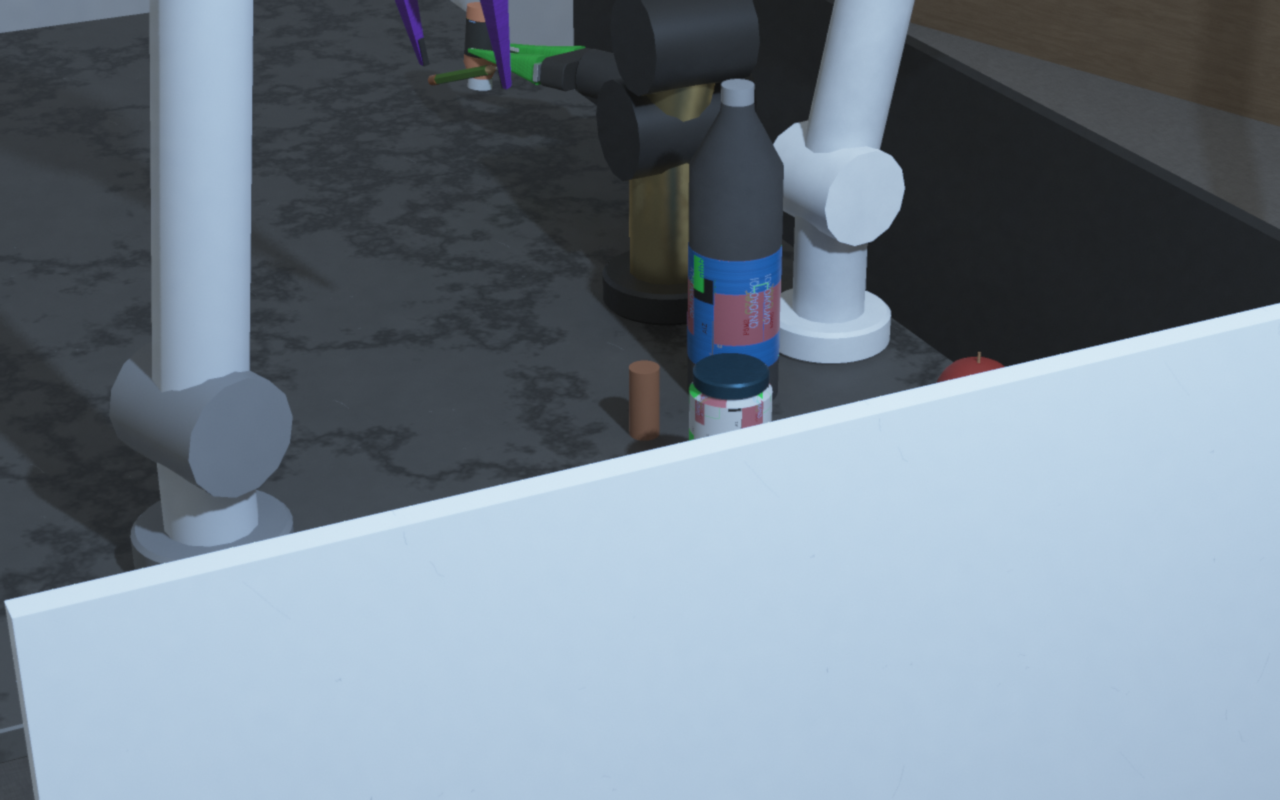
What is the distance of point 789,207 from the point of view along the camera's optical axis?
2232mm

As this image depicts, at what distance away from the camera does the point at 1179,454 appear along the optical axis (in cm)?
159.5

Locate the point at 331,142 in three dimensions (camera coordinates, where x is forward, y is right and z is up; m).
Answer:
(2.821, -0.382, 0.319)

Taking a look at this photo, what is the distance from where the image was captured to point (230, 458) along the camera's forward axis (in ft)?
6.010

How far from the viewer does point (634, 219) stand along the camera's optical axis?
2336 mm

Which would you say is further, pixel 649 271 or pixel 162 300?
pixel 649 271

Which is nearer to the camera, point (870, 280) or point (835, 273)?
point (835, 273)

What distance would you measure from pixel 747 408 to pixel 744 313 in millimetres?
236

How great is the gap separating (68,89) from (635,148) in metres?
1.068

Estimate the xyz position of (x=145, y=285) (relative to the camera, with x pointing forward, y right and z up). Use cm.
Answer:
(243.6, -52.9, 12.3)

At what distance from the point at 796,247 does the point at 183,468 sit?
0.709m

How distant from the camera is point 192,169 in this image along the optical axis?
1748mm

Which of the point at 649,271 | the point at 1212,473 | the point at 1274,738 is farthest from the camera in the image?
the point at 649,271

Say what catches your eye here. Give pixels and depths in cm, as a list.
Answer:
- cylinder [644, 400]: 209.8 cm
- pencil [461, 74]: 195.4 cm

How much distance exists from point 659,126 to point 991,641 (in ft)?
2.707

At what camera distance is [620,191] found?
267.2cm

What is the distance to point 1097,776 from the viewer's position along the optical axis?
1.698 meters

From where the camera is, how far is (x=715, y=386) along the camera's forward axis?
6.235 ft
